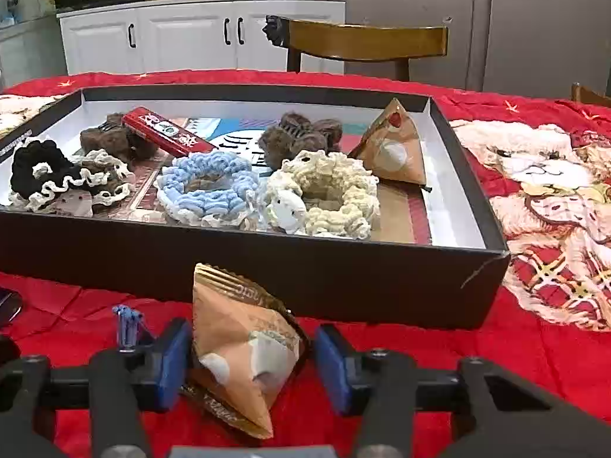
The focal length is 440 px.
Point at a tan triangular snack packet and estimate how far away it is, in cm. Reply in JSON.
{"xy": [246, 338], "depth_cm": 12.7}
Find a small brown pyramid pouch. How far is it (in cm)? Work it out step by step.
Pixel: (390, 146)
Edge pixels: (370, 125), (424, 166)
Apparent span = √((424 - 370)² + (166 - 125)²) = 68 px
True span ≈ 4.2 cm
Distance = focal length × true span / apparent span = 440 × 4.2 / 68 = 27.2 cm
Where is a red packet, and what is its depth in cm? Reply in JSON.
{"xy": [177, 141], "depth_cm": 28.8}
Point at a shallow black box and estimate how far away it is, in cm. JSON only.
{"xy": [442, 285], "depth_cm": 16.4}
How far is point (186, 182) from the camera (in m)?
0.257
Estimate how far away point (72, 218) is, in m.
0.186
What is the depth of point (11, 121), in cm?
46.6
